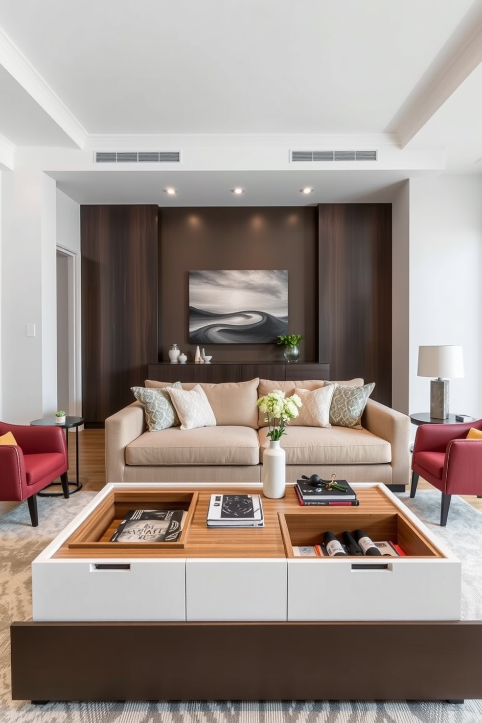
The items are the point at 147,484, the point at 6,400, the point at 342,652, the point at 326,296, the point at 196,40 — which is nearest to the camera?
the point at 342,652

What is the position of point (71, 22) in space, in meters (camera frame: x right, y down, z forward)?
(-1.06, -2.12, 2.68)

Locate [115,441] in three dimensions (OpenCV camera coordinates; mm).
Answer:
(-861, 551, 2935)

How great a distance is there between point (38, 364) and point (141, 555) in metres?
3.20

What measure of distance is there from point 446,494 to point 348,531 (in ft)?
3.96

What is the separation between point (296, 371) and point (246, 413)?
1.69m

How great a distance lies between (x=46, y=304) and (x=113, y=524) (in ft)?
9.60

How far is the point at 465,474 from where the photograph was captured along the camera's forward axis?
2610mm

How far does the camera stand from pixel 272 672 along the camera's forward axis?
1.34 m

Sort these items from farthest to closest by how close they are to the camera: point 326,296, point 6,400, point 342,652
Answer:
point 326,296
point 6,400
point 342,652

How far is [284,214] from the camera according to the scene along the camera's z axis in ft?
18.1

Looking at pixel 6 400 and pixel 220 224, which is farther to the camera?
pixel 220 224

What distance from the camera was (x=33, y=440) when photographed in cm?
304

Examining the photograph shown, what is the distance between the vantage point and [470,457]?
2.61 meters

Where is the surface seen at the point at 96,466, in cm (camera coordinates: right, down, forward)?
(-136, 98, 402)

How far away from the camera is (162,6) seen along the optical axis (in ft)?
8.33

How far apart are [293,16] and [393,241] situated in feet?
10.3

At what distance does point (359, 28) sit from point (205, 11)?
0.98 meters

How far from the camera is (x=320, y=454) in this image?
297 cm

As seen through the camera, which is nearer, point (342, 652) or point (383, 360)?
point (342, 652)

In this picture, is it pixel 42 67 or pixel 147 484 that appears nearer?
pixel 147 484

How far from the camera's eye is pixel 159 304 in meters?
5.57

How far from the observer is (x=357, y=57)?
3.01 meters
